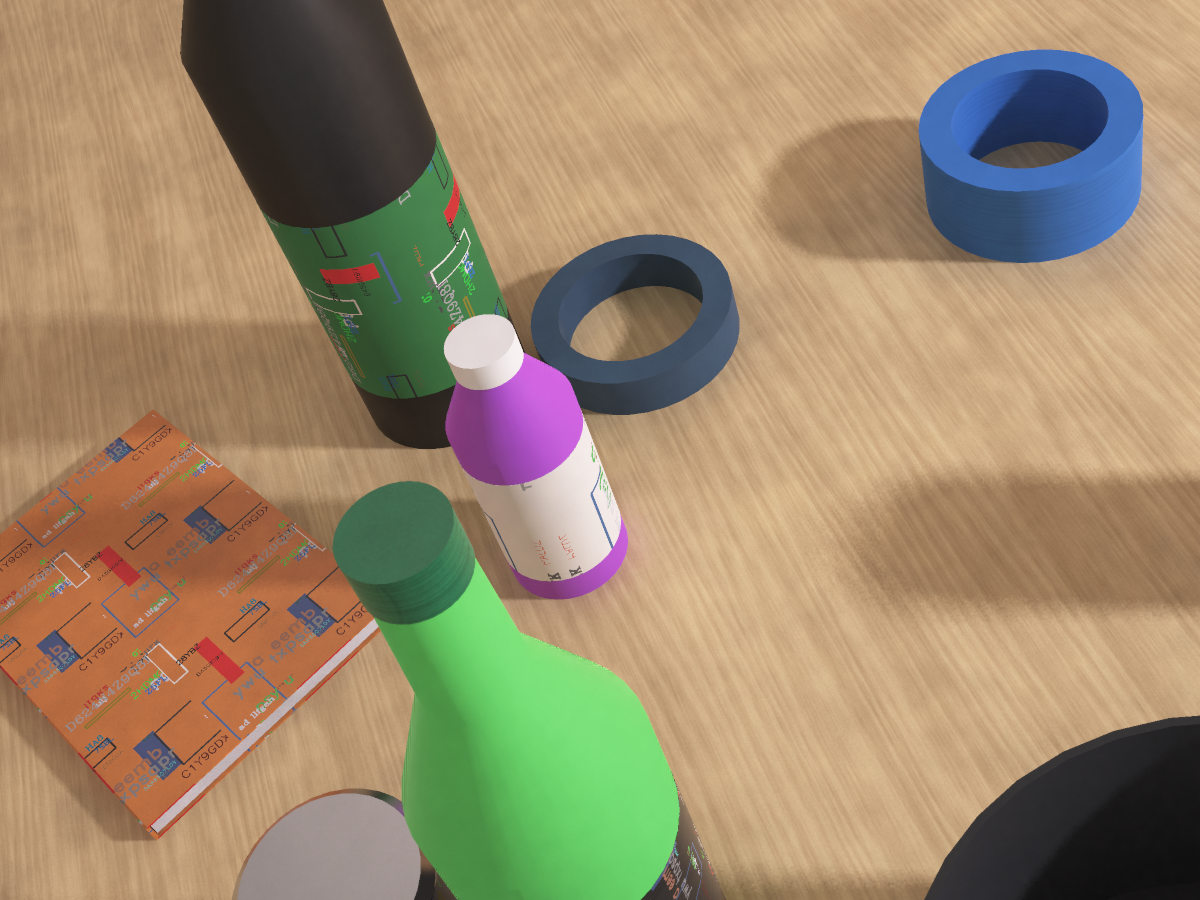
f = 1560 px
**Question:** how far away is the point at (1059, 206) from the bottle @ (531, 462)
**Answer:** 299 mm

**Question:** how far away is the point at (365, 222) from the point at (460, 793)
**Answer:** 338 mm

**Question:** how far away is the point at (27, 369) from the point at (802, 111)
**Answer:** 479 mm

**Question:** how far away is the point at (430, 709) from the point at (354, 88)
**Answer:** 328 mm

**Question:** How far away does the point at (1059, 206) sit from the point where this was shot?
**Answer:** 755 mm

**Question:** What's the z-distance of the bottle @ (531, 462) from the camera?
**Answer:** 648 mm

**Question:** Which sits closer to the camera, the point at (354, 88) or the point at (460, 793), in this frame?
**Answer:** The point at (460, 793)

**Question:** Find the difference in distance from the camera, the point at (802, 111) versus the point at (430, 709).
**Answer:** 498 mm

